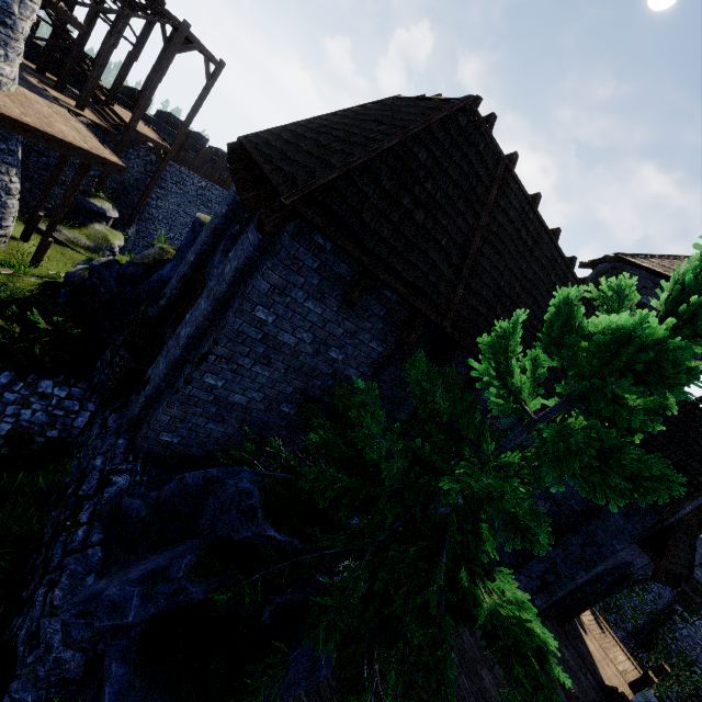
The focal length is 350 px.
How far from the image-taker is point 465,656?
9008mm

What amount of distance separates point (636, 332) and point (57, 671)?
25.1 feet

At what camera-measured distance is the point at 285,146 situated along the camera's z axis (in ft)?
22.6

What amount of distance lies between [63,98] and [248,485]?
23076 mm

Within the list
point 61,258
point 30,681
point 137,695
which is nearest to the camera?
point 137,695

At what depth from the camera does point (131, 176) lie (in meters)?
22.9

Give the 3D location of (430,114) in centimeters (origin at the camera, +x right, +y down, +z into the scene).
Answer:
(137, -408, 606)

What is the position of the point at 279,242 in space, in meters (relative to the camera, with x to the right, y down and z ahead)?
(-1.08, -1.63, 5.29)

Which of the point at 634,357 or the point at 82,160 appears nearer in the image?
the point at 634,357

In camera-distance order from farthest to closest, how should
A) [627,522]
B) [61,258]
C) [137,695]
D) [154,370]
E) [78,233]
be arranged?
1. [78,233]
2. [61,258]
3. [627,522]
4. [154,370]
5. [137,695]

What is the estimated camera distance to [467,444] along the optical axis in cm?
542

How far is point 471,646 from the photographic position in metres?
9.42

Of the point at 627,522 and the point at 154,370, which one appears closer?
the point at 154,370

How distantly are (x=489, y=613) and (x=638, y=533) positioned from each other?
8996 mm

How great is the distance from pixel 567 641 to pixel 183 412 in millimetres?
16431

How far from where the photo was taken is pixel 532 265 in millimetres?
8117

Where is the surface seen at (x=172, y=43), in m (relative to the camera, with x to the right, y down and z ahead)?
(-9.25, -15.97, 18.22)

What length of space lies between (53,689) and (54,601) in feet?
2.98

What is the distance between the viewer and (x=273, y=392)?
655cm

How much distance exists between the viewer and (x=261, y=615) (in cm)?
413

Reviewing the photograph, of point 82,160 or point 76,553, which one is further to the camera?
point 82,160

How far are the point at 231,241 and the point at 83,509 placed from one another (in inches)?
234

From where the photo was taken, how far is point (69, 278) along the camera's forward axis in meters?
11.0
